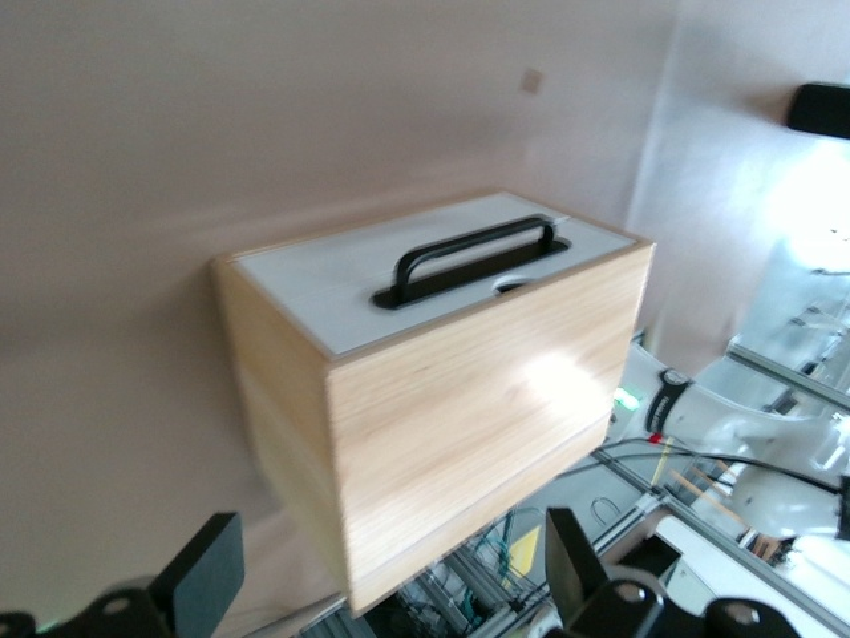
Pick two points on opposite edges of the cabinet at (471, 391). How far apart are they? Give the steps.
Physical size ~ 39.4 cm
Edges: (252, 443), (624, 355)
Apparent size = sqrt((624 - 252)**2 + (443 - 355)**2) = 382 px
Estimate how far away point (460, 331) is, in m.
0.357
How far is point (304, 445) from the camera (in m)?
0.381
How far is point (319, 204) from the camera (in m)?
0.478
